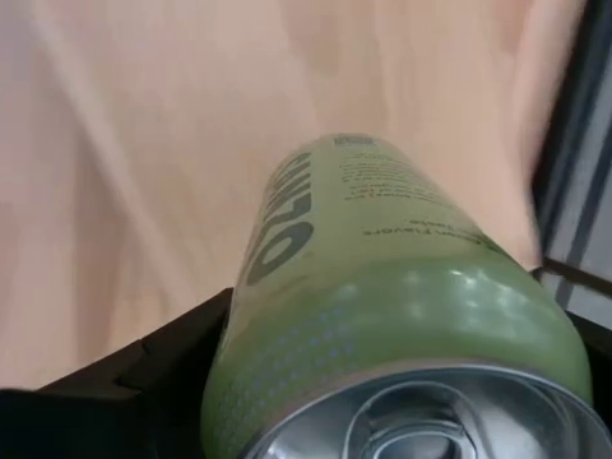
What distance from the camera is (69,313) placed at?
23.1 cm

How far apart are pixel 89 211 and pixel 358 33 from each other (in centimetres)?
16.2

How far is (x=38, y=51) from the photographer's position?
0.662 feet

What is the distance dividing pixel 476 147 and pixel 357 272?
0.18 meters

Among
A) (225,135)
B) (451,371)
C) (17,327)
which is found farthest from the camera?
(17,327)

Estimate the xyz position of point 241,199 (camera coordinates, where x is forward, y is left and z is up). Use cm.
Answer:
(19.5, 2.9, 1.4)

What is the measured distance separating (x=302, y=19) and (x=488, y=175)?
0.13 meters

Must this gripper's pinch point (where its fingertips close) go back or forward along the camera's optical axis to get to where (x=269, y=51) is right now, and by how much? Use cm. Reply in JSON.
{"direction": "forward", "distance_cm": 7.6}

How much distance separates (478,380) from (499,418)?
1.0cm

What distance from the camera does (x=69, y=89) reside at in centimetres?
16.9

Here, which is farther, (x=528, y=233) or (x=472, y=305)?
(x=528, y=233)

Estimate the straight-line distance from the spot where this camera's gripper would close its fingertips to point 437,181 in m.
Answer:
0.13

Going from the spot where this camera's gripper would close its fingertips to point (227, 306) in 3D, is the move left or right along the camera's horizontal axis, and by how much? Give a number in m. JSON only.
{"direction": "left", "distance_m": 0.036}

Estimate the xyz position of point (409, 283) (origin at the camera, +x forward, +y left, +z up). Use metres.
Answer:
(0.062, -0.016, -0.008)

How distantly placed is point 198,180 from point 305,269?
0.13 meters

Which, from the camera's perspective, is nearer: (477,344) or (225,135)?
(477,344)

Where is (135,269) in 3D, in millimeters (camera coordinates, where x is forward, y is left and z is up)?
(234, 93, -22)

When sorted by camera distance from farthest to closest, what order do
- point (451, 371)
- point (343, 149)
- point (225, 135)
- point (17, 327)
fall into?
point (17, 327), point (225, 135), point (343, 149), point (451, 371)

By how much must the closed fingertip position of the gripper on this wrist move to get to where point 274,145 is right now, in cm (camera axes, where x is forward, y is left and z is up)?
(8.6, 3.3, 5.8)

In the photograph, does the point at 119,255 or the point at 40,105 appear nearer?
the point at 40,105

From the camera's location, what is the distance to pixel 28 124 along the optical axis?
208 millimetres

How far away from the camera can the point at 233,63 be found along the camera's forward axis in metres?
0.18

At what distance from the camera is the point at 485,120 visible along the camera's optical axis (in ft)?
0.71

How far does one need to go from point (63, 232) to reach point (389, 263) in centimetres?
20.9

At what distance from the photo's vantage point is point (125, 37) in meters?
0.17

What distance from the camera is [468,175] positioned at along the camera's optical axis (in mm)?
222

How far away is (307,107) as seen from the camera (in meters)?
0.19
